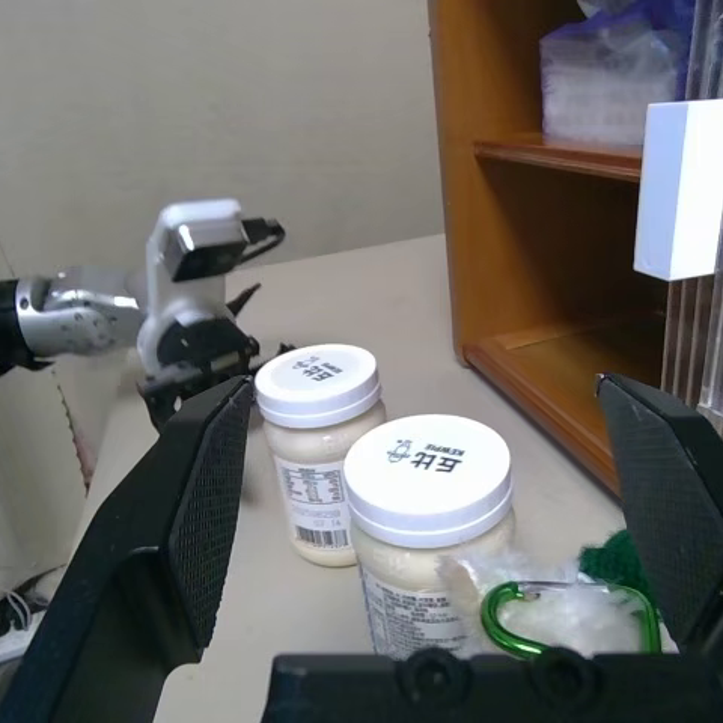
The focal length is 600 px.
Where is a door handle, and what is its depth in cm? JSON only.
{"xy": [683, 187], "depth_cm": 18.2}
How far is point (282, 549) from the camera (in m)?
0.298
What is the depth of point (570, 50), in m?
0.297
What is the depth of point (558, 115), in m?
0.313
